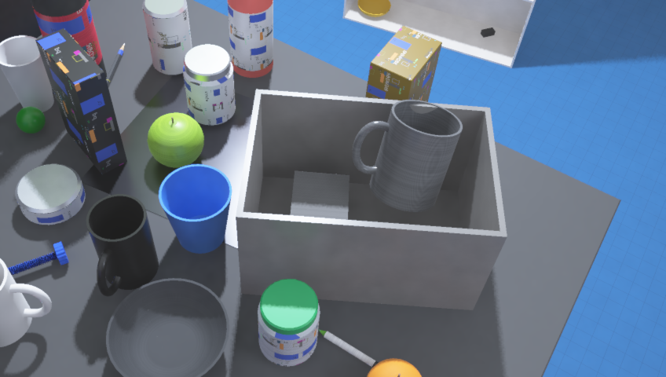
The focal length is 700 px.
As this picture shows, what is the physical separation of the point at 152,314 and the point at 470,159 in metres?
0.46

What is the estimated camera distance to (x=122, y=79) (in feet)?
3.68

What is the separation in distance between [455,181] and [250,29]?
1.266 ft

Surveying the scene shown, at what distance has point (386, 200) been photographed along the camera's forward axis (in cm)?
87.8

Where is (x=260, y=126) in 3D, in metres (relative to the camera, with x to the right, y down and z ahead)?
(-0.095, -0.081, 0.909)

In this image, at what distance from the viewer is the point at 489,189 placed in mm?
836

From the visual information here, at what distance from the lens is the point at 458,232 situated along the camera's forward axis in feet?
2.53

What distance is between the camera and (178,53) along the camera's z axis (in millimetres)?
1099

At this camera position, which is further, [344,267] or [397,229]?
[344,267]

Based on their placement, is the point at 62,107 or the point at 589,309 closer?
the point at 62,107

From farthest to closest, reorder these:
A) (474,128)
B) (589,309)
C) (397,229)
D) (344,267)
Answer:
(589,309) → (474,128) → (344,267) → (397,229)

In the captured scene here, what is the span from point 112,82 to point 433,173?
1.854ft

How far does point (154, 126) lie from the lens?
977mm

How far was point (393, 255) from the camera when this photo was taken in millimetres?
811

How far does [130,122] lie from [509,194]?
22.83 inches

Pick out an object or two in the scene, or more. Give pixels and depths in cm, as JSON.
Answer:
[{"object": "mug", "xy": [17, 307], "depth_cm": 81.2}, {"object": "box", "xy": [82, 99], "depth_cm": 88.5}]

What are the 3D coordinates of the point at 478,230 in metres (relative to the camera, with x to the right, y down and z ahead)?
(0.162, 0.047, 0.774)

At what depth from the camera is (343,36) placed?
2.55 meters
